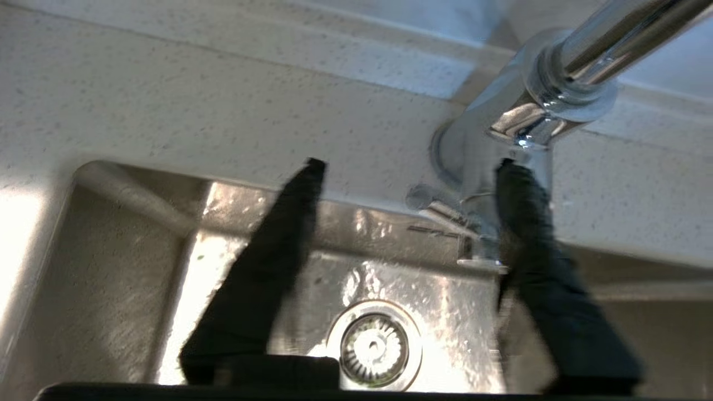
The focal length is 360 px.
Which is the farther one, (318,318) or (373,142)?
(318,318)

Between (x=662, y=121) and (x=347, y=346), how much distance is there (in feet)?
1.181

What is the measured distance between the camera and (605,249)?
0.269 metres

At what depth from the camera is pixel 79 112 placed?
0.747 feet

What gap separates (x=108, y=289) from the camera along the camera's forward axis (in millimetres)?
289

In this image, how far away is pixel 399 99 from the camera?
25.6 centimetres

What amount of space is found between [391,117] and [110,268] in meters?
0.246

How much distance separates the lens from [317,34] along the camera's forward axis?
22.2 cm

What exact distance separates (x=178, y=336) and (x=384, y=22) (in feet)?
1.250

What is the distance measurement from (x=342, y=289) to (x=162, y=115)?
0.902 ft

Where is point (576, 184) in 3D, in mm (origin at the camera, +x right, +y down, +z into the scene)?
(164, -17, 268)

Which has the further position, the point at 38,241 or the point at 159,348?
the point at 159,348

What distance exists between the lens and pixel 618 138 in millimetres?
275

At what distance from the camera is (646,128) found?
0.867 feet

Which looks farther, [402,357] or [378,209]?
[402,357]

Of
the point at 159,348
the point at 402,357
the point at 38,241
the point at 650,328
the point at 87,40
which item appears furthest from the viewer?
the point at 402,357

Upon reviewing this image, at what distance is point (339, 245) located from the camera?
1.330ft

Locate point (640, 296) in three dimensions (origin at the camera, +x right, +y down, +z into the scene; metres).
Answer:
(0.282, 0.088, 0.357)

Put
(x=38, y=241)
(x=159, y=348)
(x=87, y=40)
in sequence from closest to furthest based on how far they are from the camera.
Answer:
1. (x=38, y=241)
2. (x=87, y=40)
3. (x=159, y=348)

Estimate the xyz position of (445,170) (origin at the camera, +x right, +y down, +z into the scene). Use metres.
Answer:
(0.060, -0.025, 0.243)

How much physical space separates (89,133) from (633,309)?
49.5cm

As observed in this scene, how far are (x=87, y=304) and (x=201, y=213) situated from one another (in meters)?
0.113

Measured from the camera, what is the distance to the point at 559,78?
14.5cm
